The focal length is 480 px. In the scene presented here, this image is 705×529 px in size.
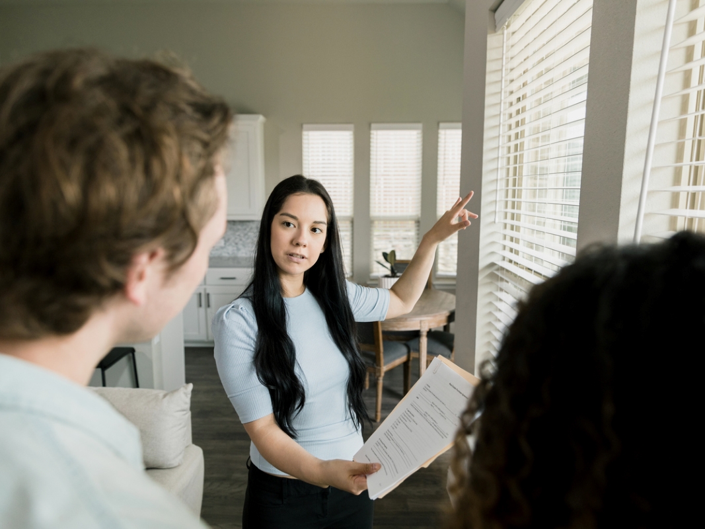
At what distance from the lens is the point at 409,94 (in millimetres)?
5365

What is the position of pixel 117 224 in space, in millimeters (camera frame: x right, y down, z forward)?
(-233, -40, 471)

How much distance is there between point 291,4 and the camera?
17.3 ft

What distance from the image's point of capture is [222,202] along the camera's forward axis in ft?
2.04

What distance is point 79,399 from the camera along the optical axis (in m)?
0.49

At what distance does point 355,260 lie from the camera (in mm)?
5692

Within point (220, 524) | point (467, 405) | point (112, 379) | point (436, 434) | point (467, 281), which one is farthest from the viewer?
point (112, 379)

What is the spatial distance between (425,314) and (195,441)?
1.85 metres

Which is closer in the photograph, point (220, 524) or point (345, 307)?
point (345, 307)

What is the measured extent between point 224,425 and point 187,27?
4349 millimetres

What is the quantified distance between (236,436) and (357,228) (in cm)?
294

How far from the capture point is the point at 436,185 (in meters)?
5.50

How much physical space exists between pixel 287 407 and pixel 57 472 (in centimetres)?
103

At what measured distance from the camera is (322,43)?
17.5 ft

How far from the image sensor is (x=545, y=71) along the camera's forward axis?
157 cm

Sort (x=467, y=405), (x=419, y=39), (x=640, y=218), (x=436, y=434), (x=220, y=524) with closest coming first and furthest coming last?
(x=467, y=405) → (x=640, y=218) → (x=436, y=434) → (x=220, y=524) → (x=419, y=39)

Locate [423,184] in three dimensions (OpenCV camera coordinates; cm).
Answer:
(82, -92, 550)

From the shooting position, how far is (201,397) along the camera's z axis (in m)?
4.02

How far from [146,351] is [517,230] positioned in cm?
257

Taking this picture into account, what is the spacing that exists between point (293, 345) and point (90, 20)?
5597 mm

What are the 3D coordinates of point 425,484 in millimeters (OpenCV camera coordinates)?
(436, 1320, 2871)

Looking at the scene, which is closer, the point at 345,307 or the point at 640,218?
the point at 640,218

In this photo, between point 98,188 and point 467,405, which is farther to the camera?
point 467,405
